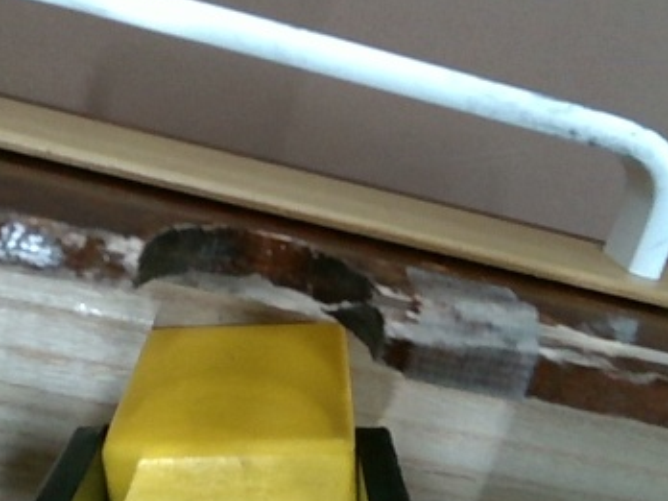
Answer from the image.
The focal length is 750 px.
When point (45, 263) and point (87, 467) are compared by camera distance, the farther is point (87, 467).
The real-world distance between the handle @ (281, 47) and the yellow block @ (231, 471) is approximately 0.08 m.
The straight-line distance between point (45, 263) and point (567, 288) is 0.10 m.
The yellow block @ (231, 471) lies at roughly 0.14 m from the camera.
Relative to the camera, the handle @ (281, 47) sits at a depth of 0.13 m.
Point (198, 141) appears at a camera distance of 0.29 m.
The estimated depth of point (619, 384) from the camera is 0.12 m.
